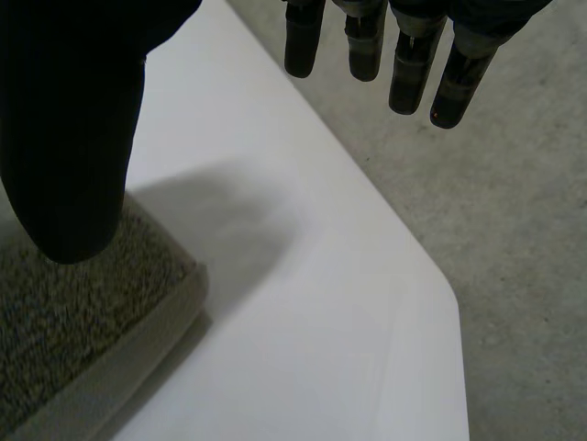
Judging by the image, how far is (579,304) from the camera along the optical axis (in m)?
0.52

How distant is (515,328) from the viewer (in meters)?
0.56

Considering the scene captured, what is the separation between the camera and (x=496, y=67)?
0.45m

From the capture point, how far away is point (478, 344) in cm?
59.2

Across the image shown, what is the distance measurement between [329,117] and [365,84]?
6.9cm

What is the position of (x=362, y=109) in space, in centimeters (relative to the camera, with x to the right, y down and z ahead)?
(10.6, -15.8, 53.0)

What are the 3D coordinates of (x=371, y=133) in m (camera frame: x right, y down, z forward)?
(0.120, -0.125, 0.538)

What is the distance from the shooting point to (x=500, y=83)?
45.9 centimetres

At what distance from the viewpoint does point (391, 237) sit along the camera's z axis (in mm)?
477

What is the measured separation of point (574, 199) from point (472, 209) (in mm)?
122

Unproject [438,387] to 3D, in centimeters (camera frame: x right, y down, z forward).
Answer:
(14.5, 16.6, 35.1)

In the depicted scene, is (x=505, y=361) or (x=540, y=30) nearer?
(x=540, y=30)

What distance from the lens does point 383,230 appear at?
0.47m

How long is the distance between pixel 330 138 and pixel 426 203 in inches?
6.86

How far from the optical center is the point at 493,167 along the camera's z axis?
496 millimetres

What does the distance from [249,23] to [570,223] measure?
1.765ft

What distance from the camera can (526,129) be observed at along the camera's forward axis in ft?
1.53

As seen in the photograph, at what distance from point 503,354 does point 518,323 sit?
2.48 inches

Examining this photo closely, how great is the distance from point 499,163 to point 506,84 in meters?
0.10
